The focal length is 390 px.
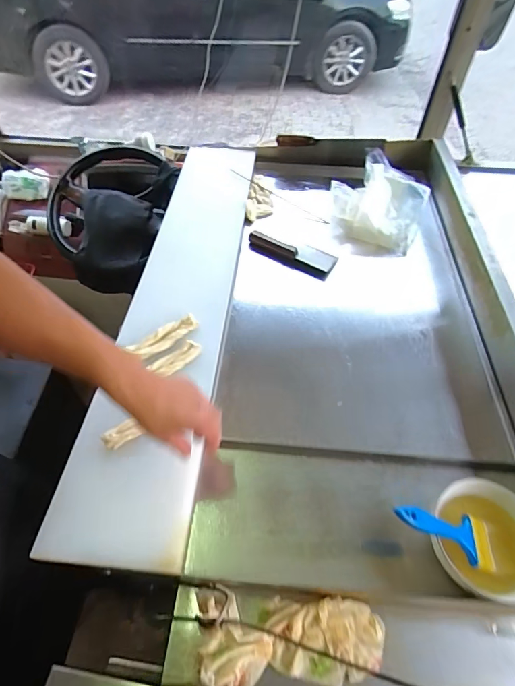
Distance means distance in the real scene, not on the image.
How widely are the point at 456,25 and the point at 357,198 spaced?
0.537 meters

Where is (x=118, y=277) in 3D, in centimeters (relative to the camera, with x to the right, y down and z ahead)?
(-35.2, -16.6, 98.9)

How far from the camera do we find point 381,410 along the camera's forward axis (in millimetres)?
612

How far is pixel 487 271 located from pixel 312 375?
0.369 m

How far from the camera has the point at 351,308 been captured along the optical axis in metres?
0.930

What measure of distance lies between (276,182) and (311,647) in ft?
3.398

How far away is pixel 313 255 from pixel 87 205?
0.628 metres

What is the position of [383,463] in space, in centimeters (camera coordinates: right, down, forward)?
(18.5, 17.6, 57.3)

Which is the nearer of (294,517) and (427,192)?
(294,517)

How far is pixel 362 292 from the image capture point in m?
0.913

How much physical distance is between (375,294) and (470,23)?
2.376 ft

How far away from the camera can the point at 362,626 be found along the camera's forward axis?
475 mm

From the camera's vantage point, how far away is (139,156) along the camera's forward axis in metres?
1.072

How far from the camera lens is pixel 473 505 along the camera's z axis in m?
0.502

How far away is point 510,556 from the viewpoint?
46.2cm

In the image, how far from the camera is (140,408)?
43.5 cm

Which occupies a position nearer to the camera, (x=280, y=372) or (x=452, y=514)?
(x=452, y=514)

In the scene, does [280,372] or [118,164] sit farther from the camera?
[118,164]

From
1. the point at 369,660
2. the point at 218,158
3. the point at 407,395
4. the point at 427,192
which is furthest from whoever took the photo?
the point at 218,158

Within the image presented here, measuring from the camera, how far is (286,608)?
482mm

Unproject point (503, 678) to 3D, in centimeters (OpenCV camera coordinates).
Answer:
(28.9, 39.4, 45.8)

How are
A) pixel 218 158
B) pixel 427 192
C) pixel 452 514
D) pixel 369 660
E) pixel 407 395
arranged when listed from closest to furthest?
pixel 369 660, pixel 452 514, pixel 407 395, pixel 427 192, pixel 218 158

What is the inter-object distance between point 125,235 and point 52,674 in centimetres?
87.5
